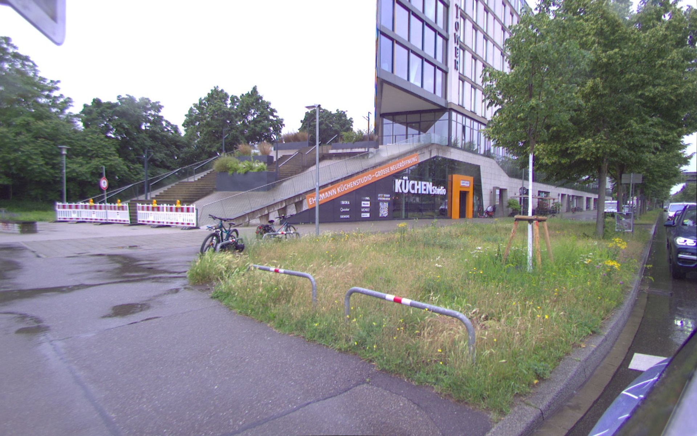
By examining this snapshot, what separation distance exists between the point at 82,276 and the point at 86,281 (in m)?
0.40

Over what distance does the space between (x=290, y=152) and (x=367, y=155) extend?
909cm

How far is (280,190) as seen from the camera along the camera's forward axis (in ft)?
71.7

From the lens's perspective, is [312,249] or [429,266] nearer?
[429,266]

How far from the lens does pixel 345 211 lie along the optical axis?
23.5 meters

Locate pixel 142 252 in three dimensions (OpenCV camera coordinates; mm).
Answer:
(-5179, 960, 9269)

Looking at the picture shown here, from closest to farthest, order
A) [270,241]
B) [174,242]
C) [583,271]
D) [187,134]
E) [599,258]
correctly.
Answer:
1. [583,271]
2. [599,258]
3. [270,241]
4. [174,242]
5. [187,134]

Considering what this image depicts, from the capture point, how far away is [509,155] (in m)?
17.0

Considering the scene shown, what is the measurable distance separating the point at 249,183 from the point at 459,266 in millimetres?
18262

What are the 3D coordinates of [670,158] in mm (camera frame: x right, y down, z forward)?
(30826, -5029, 33979)

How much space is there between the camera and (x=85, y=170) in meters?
33.4

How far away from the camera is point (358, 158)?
28082 mm

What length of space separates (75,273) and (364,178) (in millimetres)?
19379

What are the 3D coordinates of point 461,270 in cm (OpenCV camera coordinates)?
(212, 97, 647)

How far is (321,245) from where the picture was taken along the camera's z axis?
850cm

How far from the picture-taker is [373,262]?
7080 mm

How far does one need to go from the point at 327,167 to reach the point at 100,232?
1513 cm

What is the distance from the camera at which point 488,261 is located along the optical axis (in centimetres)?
631

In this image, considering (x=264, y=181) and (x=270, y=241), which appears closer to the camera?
(x=270, y=241)

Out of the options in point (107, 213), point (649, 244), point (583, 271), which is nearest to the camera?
point (583, 271)

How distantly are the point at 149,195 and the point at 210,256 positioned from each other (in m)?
21.2

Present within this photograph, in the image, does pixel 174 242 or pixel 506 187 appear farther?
pixel 506 187

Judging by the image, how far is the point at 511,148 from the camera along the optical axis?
15.4m
